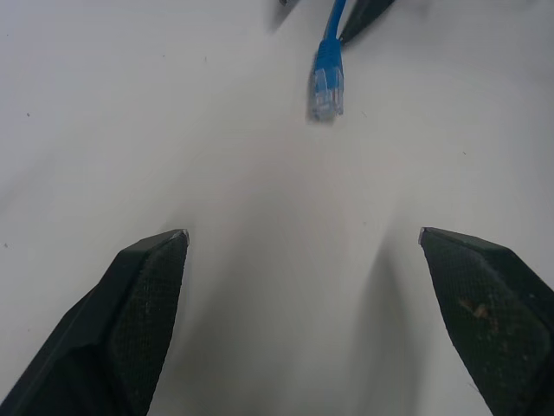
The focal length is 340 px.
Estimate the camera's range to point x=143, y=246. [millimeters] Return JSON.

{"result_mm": 82}

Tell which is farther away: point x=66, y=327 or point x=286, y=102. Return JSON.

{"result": "point x=286, y=102"}

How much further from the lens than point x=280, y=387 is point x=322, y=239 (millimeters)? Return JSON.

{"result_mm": 23}

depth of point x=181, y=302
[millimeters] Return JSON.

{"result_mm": 108}

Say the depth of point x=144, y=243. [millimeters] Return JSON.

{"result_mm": 85}

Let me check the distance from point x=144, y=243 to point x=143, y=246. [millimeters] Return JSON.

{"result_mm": 4}

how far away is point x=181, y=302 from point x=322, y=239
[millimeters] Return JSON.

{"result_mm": 54}

